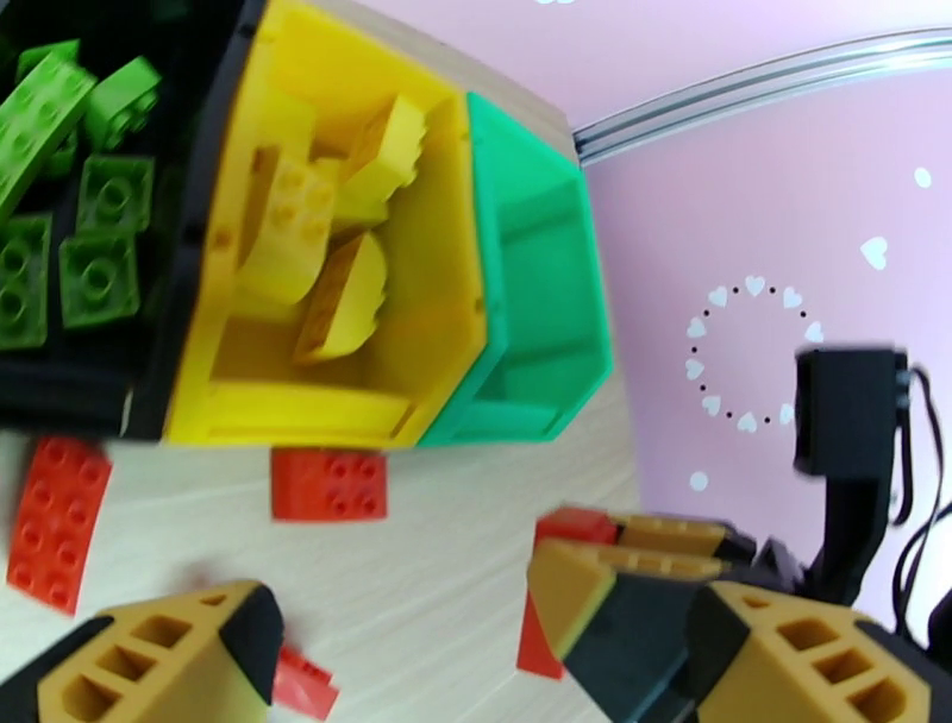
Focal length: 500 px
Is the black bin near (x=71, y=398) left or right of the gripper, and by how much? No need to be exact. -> left by 5 in
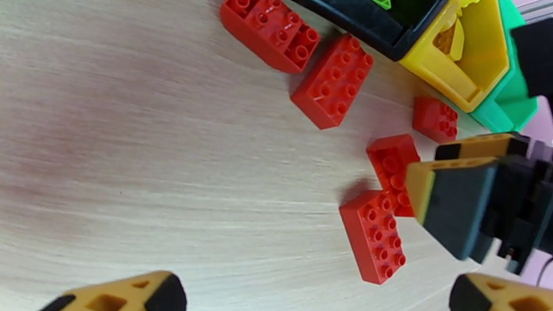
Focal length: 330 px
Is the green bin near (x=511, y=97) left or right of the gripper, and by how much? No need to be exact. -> right by 10 in
